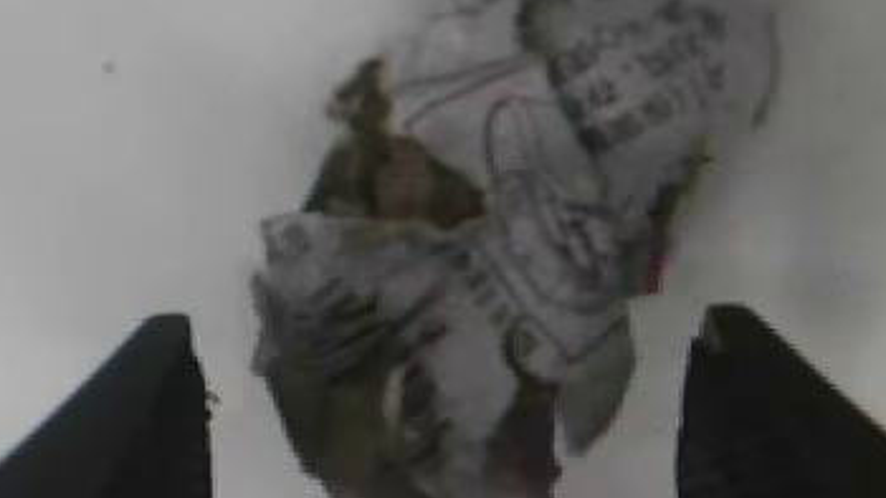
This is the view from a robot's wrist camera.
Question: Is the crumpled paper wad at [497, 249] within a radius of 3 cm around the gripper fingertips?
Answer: Yes.

